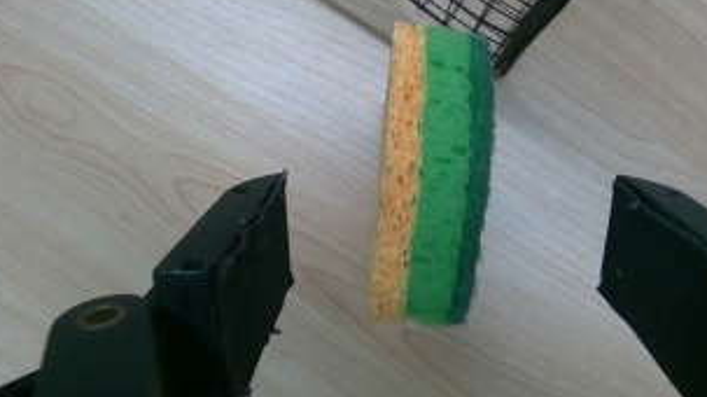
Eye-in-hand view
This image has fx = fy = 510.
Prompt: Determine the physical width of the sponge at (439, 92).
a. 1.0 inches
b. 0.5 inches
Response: a.

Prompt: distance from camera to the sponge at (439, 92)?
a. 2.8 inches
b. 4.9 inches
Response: b.

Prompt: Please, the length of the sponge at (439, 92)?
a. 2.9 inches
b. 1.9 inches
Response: a.

